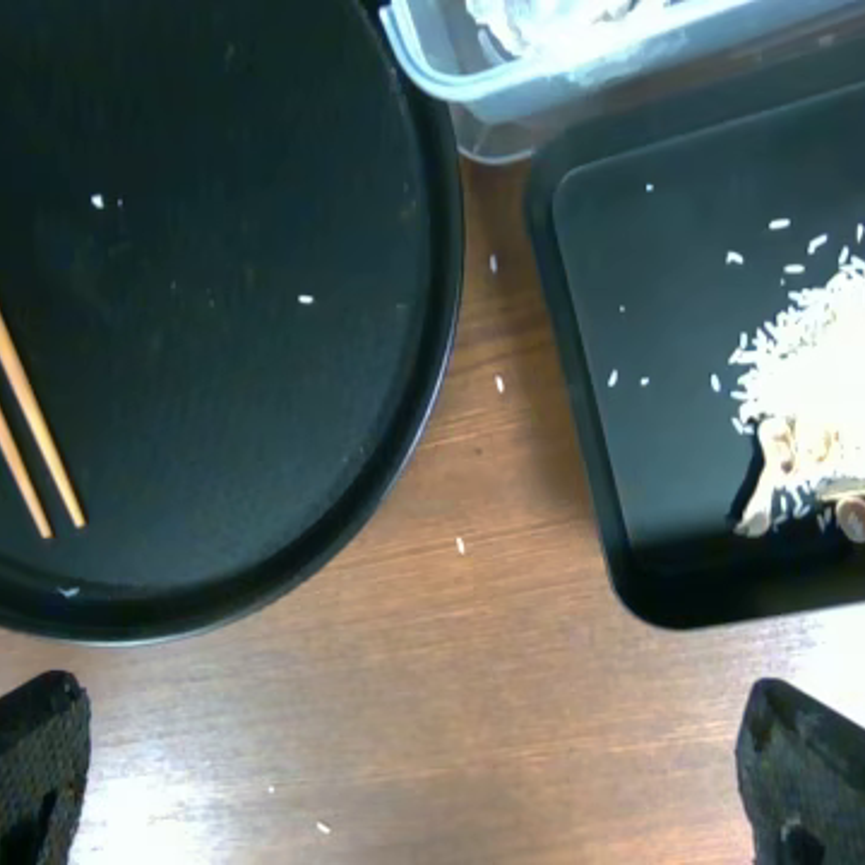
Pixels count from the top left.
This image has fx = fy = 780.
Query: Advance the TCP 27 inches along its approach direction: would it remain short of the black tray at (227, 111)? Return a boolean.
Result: false
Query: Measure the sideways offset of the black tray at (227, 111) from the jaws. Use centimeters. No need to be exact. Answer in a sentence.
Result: Centering the tool tip on the black tray at (227, 111) calls for a sideways translation of 8 centimeters left.
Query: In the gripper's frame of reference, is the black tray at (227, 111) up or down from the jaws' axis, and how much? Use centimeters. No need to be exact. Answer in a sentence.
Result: The TCP, moving up or down in the gripper's own frame to center on the black tray at (227, 111), needs to go 6 centimeters up.
